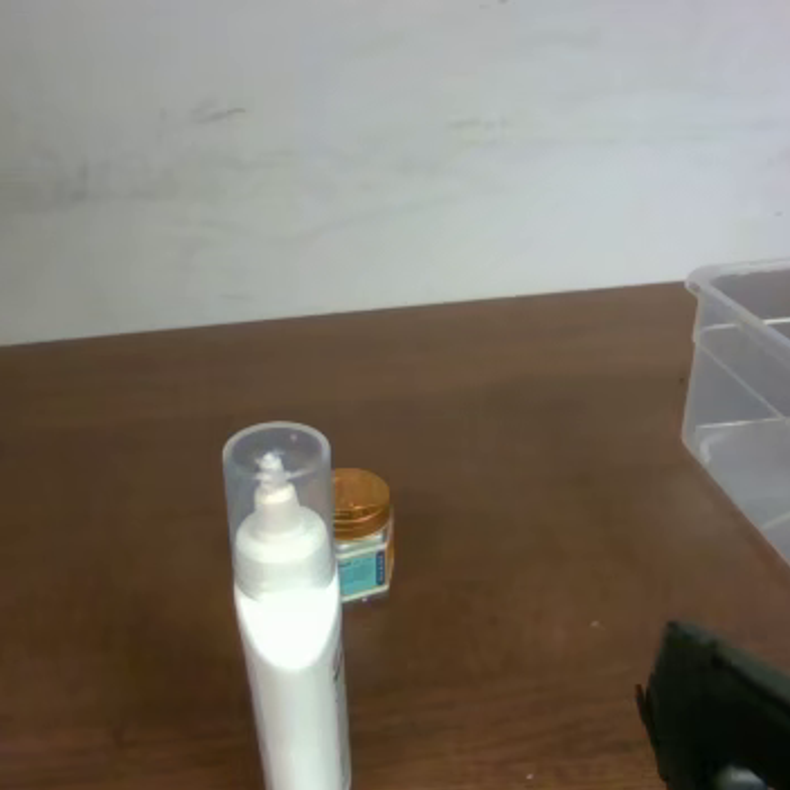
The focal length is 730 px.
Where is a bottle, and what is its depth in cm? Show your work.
Pixel: (277, 451)
Edges: (240, 621), (341, 613)
Apparent span = sqrt((341 - 240)**2 + (621 - 613)**2) = 101 px
Physical span ~ 2.8 cm
Depth = focal length * physical span / apparent span = 730 * 2.8 / 101 = 20.2 cm
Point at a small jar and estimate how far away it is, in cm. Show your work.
Pixel: (361, 491)
Edges: (363, 471), (363, 597)
Apparent span = 597 - 471 = 126 px
Physical span ~ 5.8 cm
Depth = focal length * physical span / apparent span = 730 * 5.8 / 126 = 33.6 cm
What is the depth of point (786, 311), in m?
0.394
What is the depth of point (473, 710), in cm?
28.2
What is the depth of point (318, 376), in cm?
53.4
